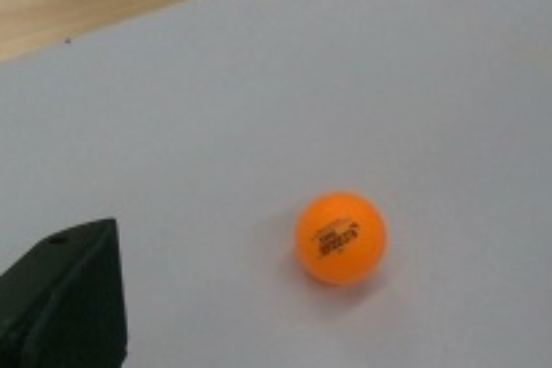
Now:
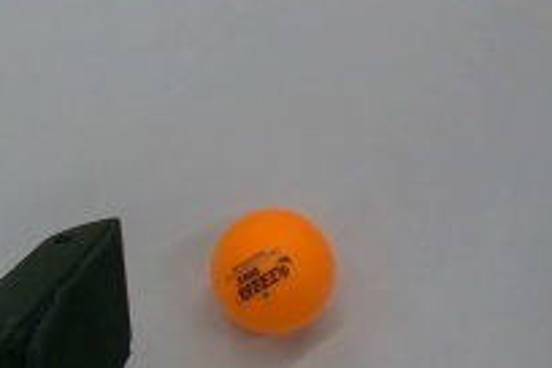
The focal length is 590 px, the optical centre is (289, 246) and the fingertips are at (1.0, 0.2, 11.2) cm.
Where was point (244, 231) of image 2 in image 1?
[323, 205]
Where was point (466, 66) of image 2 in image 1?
[478, 91]
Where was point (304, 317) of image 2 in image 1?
[362, 273]
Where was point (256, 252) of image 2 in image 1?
[334, 219]
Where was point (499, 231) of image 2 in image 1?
[509, 220]
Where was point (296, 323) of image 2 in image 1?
[356, 277]
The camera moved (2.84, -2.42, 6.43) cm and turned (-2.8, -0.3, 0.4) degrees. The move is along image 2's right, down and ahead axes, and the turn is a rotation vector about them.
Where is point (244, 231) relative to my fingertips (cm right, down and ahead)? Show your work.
In image 1: (323, 205)
Lens distortion: small
Without the rotation = (323, 205) rotated by (2.8, 0.3, -0.4) degrees = (326, 176)
Disparity in x = 326 - 244 = 82 px
Pixels from centre = 326 - 289 = 37 px
Depth = (focal length * move right - pixels from centre * move ahead) / disparity = (590 * 2.84 - 37 * 6.43) / 82 = (1675.6 - 237.91) / 82 = 1437.69 / 82 = 17.5 cm
Right of the camera = (x - centre x) * depth / focal length = (244 - 289) * 17.5 / 590 = -1.3 cm
Down from the camera = (y - centre y) * depth / focal length = (231 - 246) * 17.5 / 590 = -0.4 cm
From the fingertips = (right, down, depth) - fingertips = (-1.3, -0.4, 17.5) - (1.0, 0.2, 11.2) = (-2.3, -0.6, 6.3) cm
Between the fingers? no
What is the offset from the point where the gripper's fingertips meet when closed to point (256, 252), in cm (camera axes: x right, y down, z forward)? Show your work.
In image 1: (334, 219)
Lens distortion: small
Without the rotation = (334, 219) rotated by (2.8, 0.3, -0.4) degrees = (337, 190)
Disparity in x = 337 - 256 = 81 px
Pixels from centre = 337 - 289 = 48 px
Depth = (focal length * move right - pixels from centre * move ahead) / disparity = (590 * 2.84 - 48 * 6.43) / 81 = (1675.6 - 308.64) / 81 = 1366.96 / 81 = 16.9 cm
Right of the camera = (x - centre x) * depth / focal length = (256 - 289) * 16.9 / 590 = -0.9 cm
Down from the camera = (y - centre y) * depth / focal length = (252 - 246) * 16.9 / 590 = 0.2 cm
From the fingertips = (right, down, depth) - fingertips = (-0.9, 0.2, 16.9) - (1.0, 0.2, 11.2) = (-1.9, 0.0, 5.7) cm
Between the fingers? no
